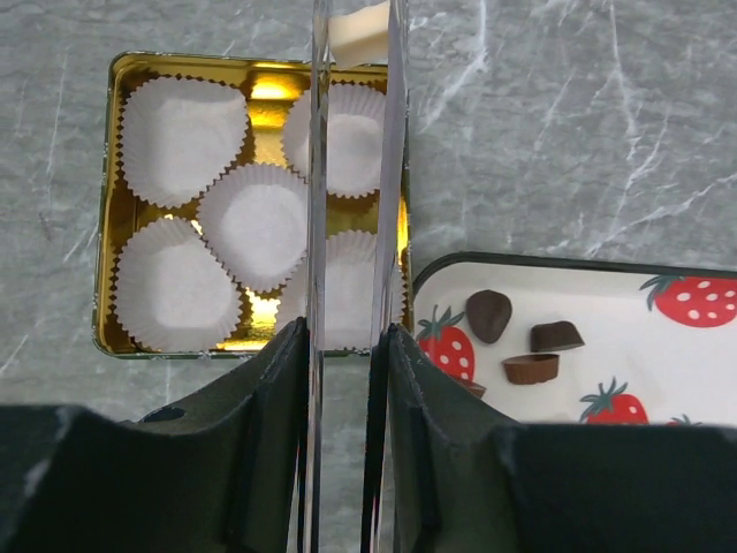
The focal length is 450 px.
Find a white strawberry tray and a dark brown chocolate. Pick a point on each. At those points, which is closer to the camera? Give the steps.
White strawberry tray: at (656, 362), depth ≈ 32.0 cm
Dark brown chocolate: at (536, 368), depth ≈ 28.6 cm
Comparison: 28.6 < 32.0
Closer: dark brown chocolate
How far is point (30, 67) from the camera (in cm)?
29.5
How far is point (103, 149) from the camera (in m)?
0.29
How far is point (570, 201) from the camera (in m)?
0.33
